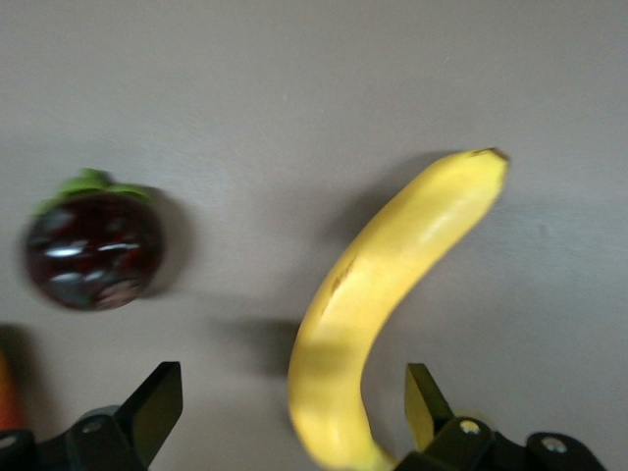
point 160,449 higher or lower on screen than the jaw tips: lower
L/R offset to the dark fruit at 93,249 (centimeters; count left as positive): 8.6
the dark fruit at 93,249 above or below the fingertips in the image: above
